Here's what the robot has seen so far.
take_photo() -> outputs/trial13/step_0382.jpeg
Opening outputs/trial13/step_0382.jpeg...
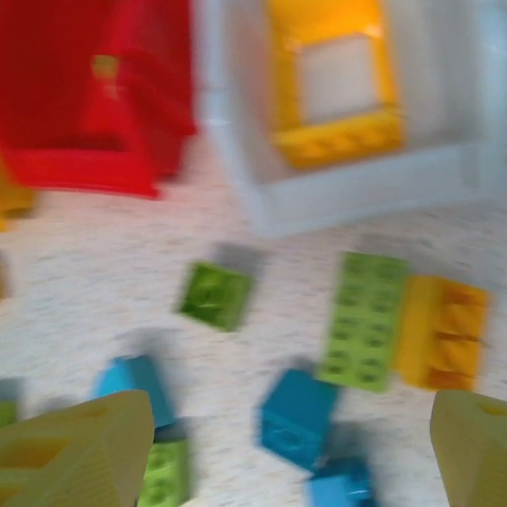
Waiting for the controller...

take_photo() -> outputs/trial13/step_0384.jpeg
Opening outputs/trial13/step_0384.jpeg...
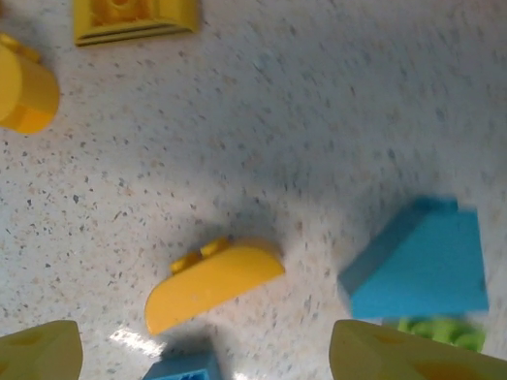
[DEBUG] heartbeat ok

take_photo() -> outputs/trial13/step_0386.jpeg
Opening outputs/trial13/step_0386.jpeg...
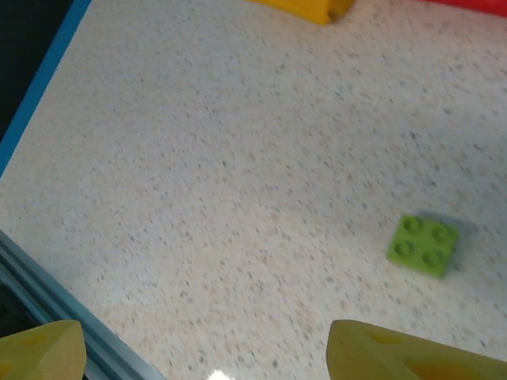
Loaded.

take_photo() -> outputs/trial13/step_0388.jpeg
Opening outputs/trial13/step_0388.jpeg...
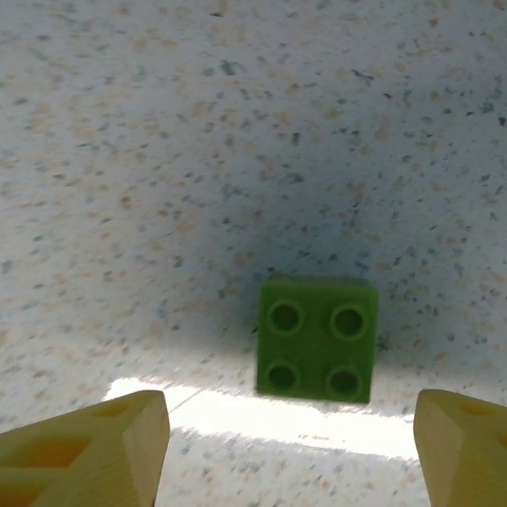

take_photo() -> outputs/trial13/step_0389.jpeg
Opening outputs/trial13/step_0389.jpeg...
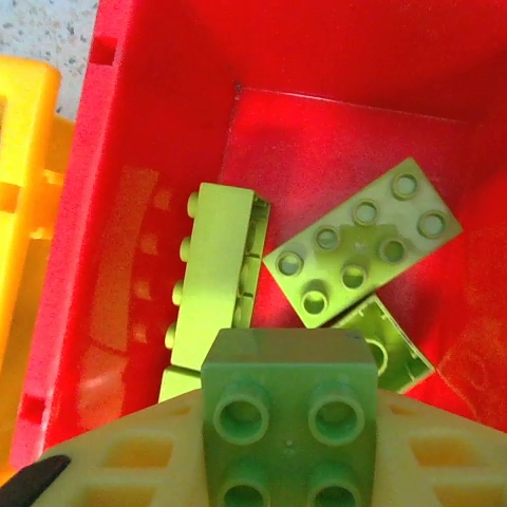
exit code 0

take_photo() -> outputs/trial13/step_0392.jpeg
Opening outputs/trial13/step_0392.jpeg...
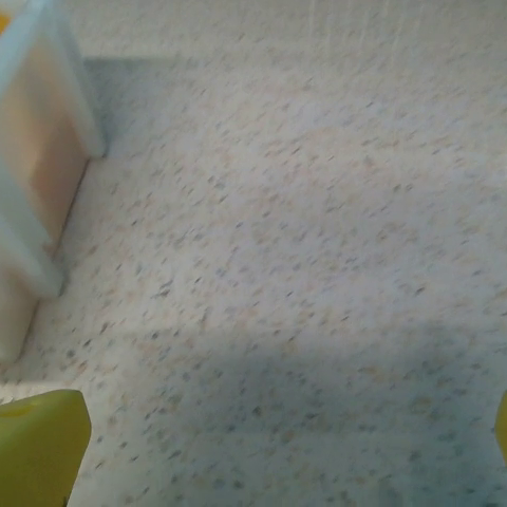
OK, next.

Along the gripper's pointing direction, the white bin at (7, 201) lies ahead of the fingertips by sixty-four millimetres.
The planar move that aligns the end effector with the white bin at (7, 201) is ninety-five millimetres left and twenty-eight millimetres up.
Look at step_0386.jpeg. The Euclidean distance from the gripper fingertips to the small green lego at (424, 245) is one hundred ninety-two millimetres.
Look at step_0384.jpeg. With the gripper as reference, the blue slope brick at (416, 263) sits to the right.
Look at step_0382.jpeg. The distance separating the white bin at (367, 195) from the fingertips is one hundred twenty-one millimetres.
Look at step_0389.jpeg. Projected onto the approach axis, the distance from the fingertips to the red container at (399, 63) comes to sixty-seven millimetres.
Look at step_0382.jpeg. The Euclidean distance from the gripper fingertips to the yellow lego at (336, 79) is two hundred thirteen millimetres.
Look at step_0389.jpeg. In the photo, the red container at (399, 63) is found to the right of the gripper.
